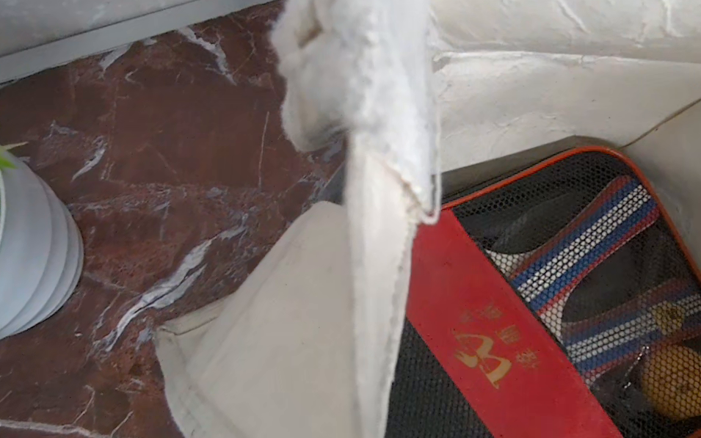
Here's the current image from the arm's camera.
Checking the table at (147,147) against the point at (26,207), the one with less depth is the point at (26,207).
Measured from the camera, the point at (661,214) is 28.2 cm away.
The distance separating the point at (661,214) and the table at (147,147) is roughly 35.5 cm.
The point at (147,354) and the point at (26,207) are 12.7 cm apart.
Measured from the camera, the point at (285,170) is 38.0 cm away.
